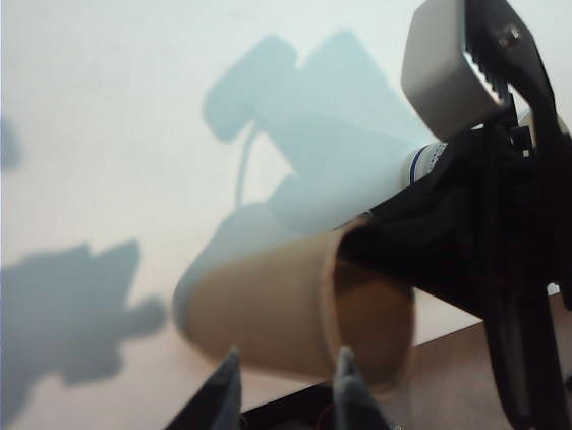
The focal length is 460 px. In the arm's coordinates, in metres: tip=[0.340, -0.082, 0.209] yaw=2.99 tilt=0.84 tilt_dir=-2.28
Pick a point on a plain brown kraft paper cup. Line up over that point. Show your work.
Plain brown kraft paper cup: pixel (362, 308)
Spot straight below the gripper: (144, 306)
Offset right in the picture ≈ 0.081 m
Offset up in the picture ≈ 0.004 m
Picture right, in the arm's axes = (cos(yaw), sin(yaw)) = (cos(2.99), sin(2.99)) = (-0.989, 0.151)
Picture up, in the arm's axes = (-sin(yaw), cos(yaw)) = (-0.151, -0.989)
Move = offset right × picture right + offset up × picture up = 0.081 × (-0.989, 0.151) + 0.004 × (-0.151, -0.989) = (-0.081, 0.008) m
New position = tip + move = (0.340, -0.082) + (-0.081, 0.008) = (0.259, -0.074) m
Length of the move = √((-0.081)² + 0.008²) = 0.081 m
Lined up to begin with (within 0.02 m)? 0.081 ≥ 0.02, so no
